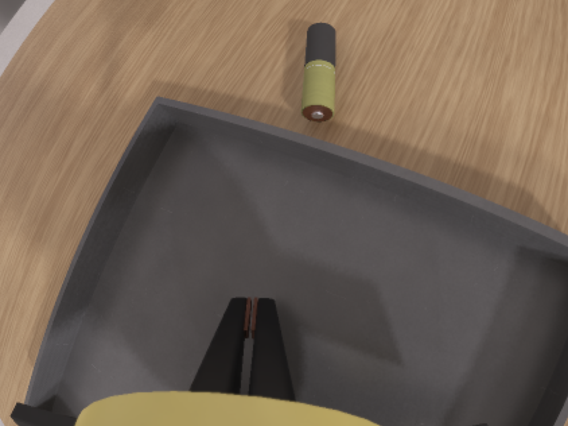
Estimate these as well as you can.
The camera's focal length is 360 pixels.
> Question for the scene: gripper goes 1 in ahead in its facing direction — is the battery located at (319,73) still beyond it?
Options: Yes | No
Yes
> Tell me whether the jaws would still fall short of pixel (211,41) once pushed 7 in along their axis.
Options: No | Yes
No
> Say whether the tray located at (350,289) is less than 3 in from the pincer tips.
Options: Yes | No
Yes
> distance from fingertips to pixel (357,124)?
Options: 30.8 in | 7.0 in | 14.7 in | 3.3 in
3.3 in
> Quick one: lateral offset from the jaws to the battery located at (319,73)?
Options: 1.0 in left | 1.0 in right
1.0 in right
> In which direction and by how much should the end effector translate sideways to align with pixel (211,41)?
Options: 1.3 in left | 1.3 in right
1.3 in left
